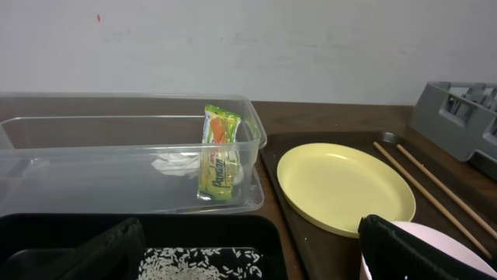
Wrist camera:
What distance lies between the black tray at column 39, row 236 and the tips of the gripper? 25.5 centimeters.
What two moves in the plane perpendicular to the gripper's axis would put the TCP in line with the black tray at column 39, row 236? 20.2 centimeters to the left, then 11.5 centimeters down.
